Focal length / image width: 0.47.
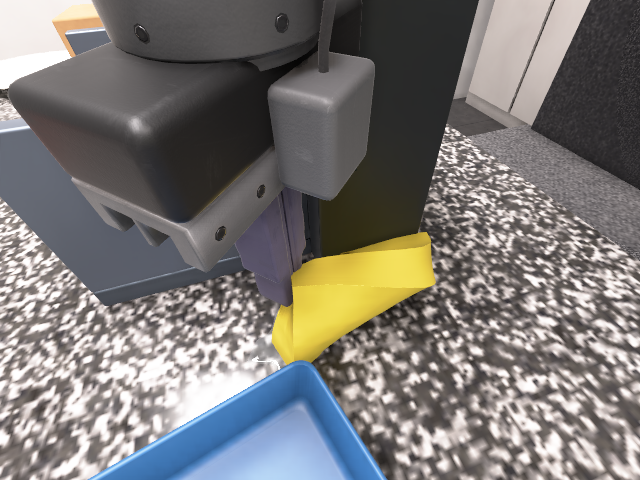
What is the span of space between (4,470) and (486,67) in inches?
103.92

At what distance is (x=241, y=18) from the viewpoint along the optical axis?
6.9cm

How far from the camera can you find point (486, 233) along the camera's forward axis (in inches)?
11.93

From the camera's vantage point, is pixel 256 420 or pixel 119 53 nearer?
pixel 119 53

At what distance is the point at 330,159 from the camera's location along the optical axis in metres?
0.092

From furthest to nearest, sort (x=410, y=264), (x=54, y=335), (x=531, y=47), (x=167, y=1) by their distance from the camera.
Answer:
(x=531, y=47), (x=54, y=335), (x=410, y=264), (x=167, y=1)

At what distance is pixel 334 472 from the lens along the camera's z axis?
0.172 m

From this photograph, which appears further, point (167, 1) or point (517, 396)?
point (517, 396)

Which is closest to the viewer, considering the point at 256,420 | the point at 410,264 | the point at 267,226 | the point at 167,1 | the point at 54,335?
the point at 167,1

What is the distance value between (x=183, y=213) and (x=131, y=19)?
0.145ft

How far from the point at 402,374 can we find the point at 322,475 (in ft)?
0.256

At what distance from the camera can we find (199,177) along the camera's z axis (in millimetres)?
75

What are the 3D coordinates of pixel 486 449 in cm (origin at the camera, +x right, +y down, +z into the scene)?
(9.7, 12.1, 18.0)

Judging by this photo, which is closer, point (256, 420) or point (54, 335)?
point (256, 420)

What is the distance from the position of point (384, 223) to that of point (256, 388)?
15.2 cm

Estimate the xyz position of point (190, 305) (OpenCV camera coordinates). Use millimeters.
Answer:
(-107, 54, 257)

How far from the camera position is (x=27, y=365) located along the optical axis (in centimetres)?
22.6

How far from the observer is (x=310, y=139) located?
9.0 centimetres

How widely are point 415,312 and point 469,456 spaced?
9.5 centimetres

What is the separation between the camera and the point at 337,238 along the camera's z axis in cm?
24.4

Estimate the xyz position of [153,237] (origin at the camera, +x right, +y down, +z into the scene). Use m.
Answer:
(-0.052, -0.001, 0.097)

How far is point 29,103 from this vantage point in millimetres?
70

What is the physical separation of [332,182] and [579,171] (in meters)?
1.018
